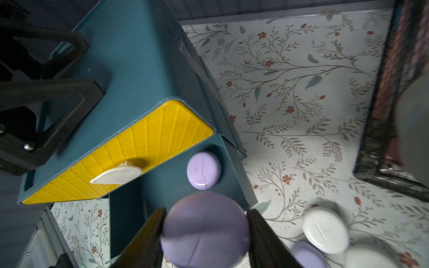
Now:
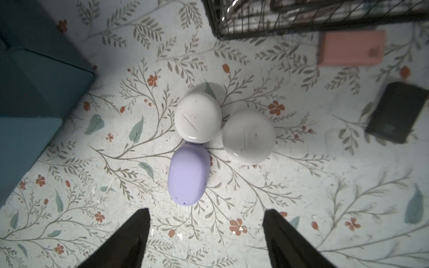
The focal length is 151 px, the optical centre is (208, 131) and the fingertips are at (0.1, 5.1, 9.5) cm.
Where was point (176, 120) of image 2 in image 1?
[306, 223]
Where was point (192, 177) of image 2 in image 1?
out of view
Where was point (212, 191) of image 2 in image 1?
out of view
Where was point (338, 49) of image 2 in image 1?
out of view
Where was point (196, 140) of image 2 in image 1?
[321, 247]
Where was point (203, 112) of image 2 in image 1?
[335, 231]
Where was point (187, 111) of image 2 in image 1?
[320, 222]
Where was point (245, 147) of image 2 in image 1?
out of view
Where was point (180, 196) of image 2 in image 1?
out of view
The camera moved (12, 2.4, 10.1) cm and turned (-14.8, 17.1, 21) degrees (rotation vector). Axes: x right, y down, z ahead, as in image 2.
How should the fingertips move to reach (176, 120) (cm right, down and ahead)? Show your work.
In image 1: (306, 223)
Lens distortion: small
Corrected for the turn = (306, 223) rotated by (14.8, -17.1, -21) degrees = (260, 144)
Disparity in x = 260 − 176 = 84 px
Pixels from centre = 260 − 208 = 52 px
Depth = (focal length × move right − pixels from centre × move ahead) ÷ disparity = (151 × 12 − 52 × 10.1) ÷ 84 = (1812 − 525.2) ÷ 84 = 1286.8 ÷ 84 = 15.3 cm
Right of the camera = (x − centre x) × depth ÷ focal length = (176 − 208) × 15.3 ÷ 151 = -3.2 cm
Down from the camera = (y − centre y) × depth ÷ focal length = (120 − 131) × 15.3 ÷ 151 = -1.1 cm
Offset = (right, down, depth) − fingertips = (-3.2, -1.1, 15.3) − (0.1, 5.1, 9.5) = (-3.3, -6.2, 5.8) cm
Would the fingertips close on that exact spot? no
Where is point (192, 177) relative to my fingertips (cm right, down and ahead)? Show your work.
In image 1: out of view, so can't triangulate
Depth by eye ≈ 14.4 cm
Right of the camera ≈ -1.5 cm
Down from the camera ≈ 4.1 cm
Offset = (right, down, depth) − fingertips = (-1.5, 4.1, 14.4) − (0.1, 5.1, 9.5) = (-1.6, -1.0, 4.9) cm
Would the fingertips close on that exact spot? no
